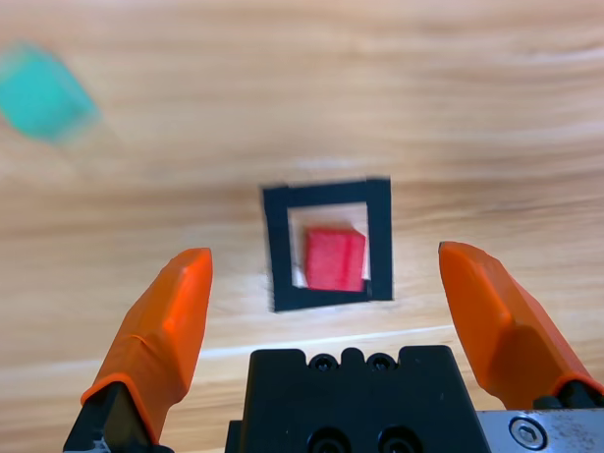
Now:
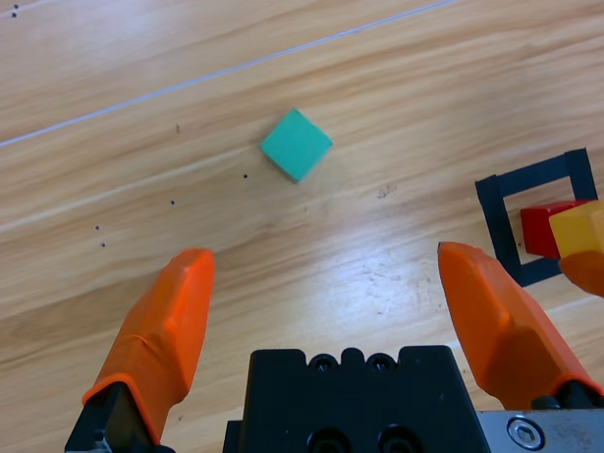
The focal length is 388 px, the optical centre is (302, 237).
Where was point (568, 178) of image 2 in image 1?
[364, 204]
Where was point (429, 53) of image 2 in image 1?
[237, 24]
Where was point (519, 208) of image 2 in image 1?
[304, 226]
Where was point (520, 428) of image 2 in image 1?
on the gripper
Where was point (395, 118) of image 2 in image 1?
[182, 90]
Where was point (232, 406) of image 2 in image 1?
out of view
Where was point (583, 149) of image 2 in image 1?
[388, 178]
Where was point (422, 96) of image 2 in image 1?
[219, 73]
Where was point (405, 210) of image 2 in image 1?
[174, 199]
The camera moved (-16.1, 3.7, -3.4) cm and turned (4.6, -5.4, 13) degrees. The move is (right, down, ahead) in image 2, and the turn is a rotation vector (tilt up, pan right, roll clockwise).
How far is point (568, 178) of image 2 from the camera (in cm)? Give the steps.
Same point in image 1: (364, 204)
Lens distortion: small
Corrected for the turn = (364, 204) rotated by (-4.6, 5.4, -13) degrees = (396, 217)
Parallax in x = 396 - 568 = -172 px
Pixels from centre = 396 - 302 = 94 px
Depth = (focal length * move right - pixels from centre * move ahead) / parallax = (388 * (-16.1) - 94 * (-3.4)) / (-172) = (-6246.8 - (-319.6)) / (-172) = -5927.2 / (-172) = 34.5 cm
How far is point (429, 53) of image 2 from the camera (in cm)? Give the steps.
Same point in image 1: (237, 24)
Lens distortion: small
Corrected for the turn = (237, 24) rotated by (-4.6, 5.4, -13) degrees = (235, 80)
Parallax in x = 235 - 429 = -194 px
Pixels from centre = 235 - 302 = -67 px
Depth = (focal length * move right - pixels from centre * move ahead) / parallax = (388 * (-16.1) - (-67) * (-3.4)) / (-194) = (-6246.8 - 227.8) / (-194) = -6474.6 / (-194) = 33.4 cm
